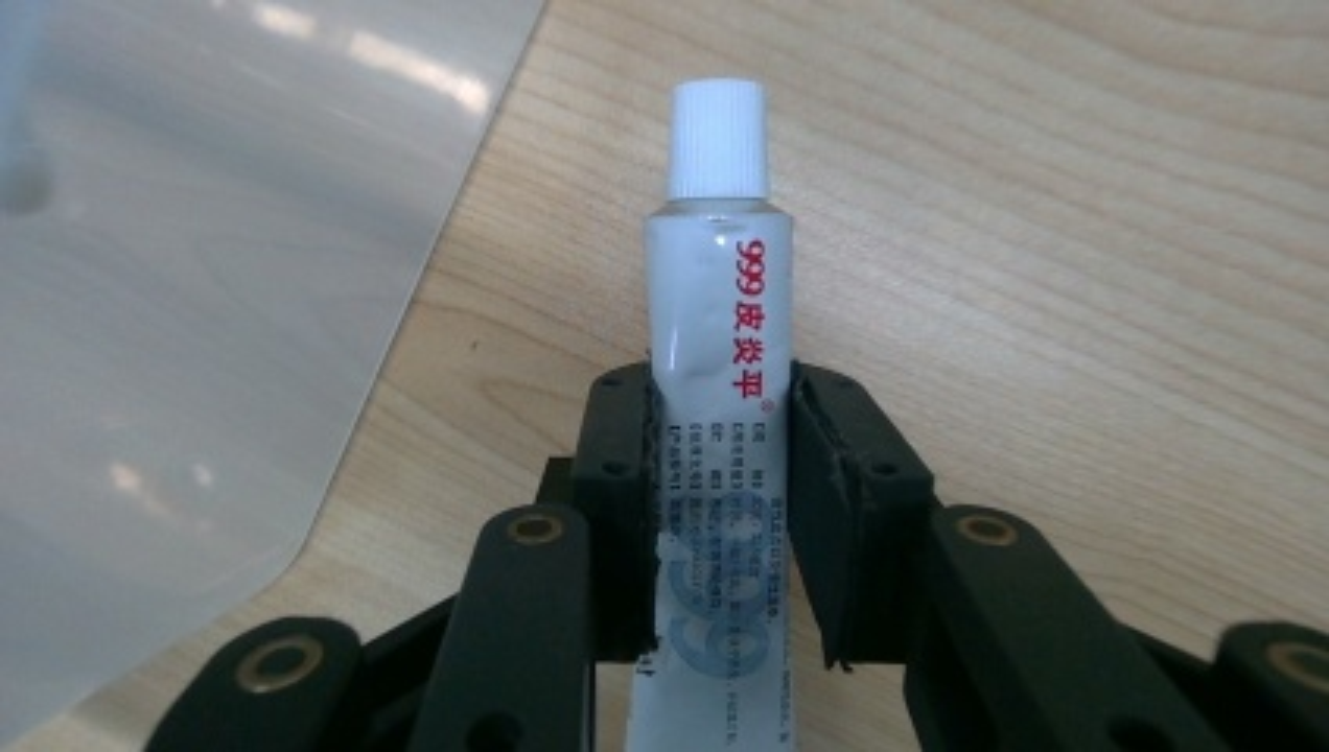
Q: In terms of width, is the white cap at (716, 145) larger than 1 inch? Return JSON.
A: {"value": false}
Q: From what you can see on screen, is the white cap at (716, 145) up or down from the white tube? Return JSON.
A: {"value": "up"}
